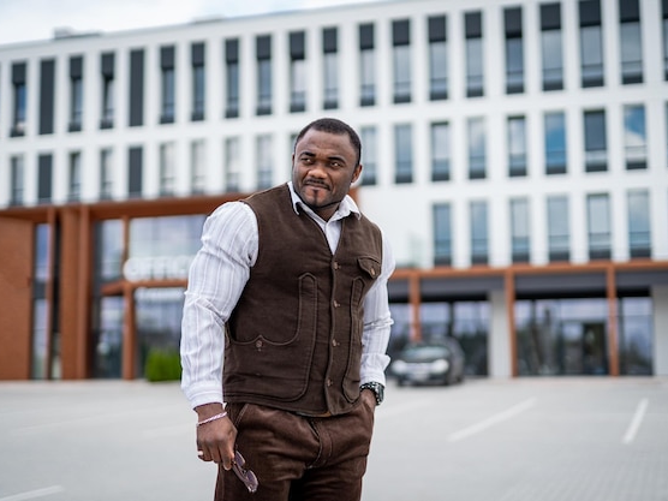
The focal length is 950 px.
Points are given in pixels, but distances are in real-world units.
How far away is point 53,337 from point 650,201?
948 inches

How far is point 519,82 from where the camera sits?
38.5 m

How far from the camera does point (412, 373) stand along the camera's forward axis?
29.3 metres

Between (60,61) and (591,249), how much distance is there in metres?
24.5

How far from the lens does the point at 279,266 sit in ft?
9.67

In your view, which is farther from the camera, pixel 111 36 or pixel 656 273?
pixel 111 36

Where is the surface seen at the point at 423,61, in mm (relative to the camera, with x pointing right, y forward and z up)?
(3698, 39254, 7793)

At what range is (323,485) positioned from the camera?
120 inches

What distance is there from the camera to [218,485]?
2975mm

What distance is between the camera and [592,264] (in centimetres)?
3468

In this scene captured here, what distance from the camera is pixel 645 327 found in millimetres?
36254

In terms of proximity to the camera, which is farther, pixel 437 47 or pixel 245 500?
pixel 437 47

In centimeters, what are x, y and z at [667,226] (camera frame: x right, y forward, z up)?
(1266, 3600, 91)

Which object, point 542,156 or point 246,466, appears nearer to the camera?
point 246,466

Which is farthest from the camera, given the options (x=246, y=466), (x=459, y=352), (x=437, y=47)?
(x=437, y=47)

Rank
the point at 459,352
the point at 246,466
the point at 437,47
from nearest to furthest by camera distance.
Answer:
1. the point at 246,466
2. the point at 459,352
3. the point at 437,47

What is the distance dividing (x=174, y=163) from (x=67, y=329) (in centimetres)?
886

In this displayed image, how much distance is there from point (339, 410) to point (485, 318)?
1396 inches

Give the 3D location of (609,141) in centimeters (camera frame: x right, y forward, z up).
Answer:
(1077, 3704, 427)

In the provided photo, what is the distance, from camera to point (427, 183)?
38.8 m

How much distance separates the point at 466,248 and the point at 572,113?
22.1ft

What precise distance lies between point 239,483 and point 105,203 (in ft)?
118

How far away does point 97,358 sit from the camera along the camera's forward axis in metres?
38.8
